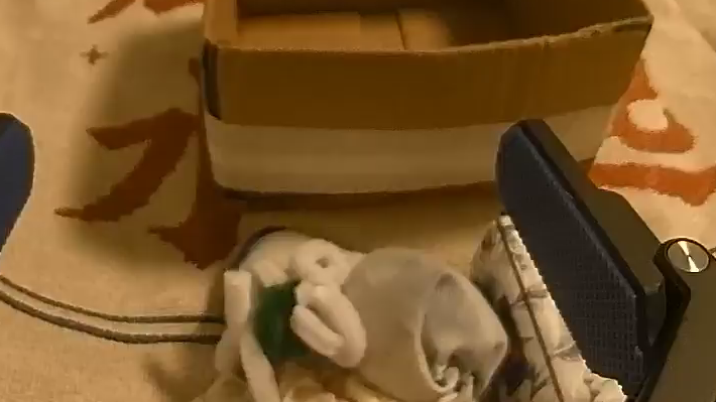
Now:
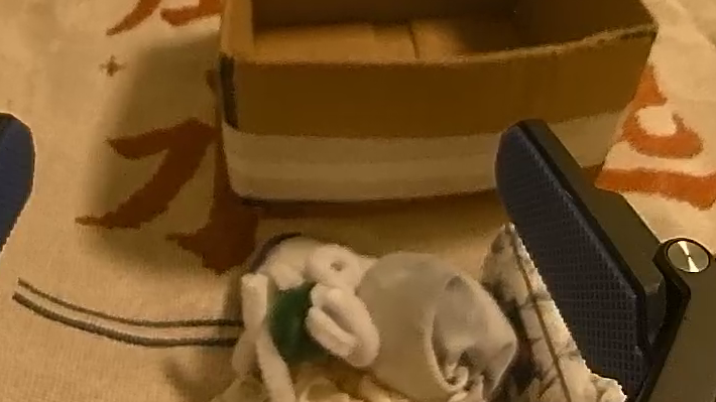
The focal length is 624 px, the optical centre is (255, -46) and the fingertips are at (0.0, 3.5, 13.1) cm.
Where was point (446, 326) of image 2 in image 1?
[436, 325]
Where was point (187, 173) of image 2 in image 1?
[169, 165]
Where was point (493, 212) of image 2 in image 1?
[483, 207]
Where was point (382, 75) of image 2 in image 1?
[368, 65]
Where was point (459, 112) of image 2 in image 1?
[446, 103]
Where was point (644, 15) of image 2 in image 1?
[639, 7]
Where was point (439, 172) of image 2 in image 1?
[425, 165]
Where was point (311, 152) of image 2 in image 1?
[295, 144]
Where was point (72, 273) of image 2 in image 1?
[51, 267]
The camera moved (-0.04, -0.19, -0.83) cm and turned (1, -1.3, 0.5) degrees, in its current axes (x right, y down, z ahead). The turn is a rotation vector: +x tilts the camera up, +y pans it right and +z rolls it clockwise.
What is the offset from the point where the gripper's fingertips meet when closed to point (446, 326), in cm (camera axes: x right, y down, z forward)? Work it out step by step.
Same point in image 1: (436, 325)
Lens distortion: too large to triangulate
Depth ≈ 19.2 cm
Right of the camera ≈ 7.0 cm
Down from the camera ≈ 13.7 cm
Offset = (right, down, depth) - fingertips = (7.0, 13.7, 19.2) - (0.0, 3.5, 13.1) = (7.0, 10.2, 6.1) cm
Would the fingertips close on that exact spot? no
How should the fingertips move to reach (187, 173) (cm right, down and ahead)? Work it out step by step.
Same point in image 1: (169, 165)
Lens distortion: small
Corrected for the turn = (169, 165) rotated by (-1, 1.3, -0.5) degrees = (185, 177)
Parallax in y = 177 - 173 = 4 px, too small to triangulate
Depth ≈ 34.8 cm
Right of the camera ≈ -4.0 cm
Down from the camera ≈ 12.9 cm
Offset = (right, down, depth) - fingertips = (-4.0, 12.9, 34.8) - (0.0, 3.5, 13.1) = (-4.0, 9.4, 21.7) cm
Would the fingertips close on that exact spot? no
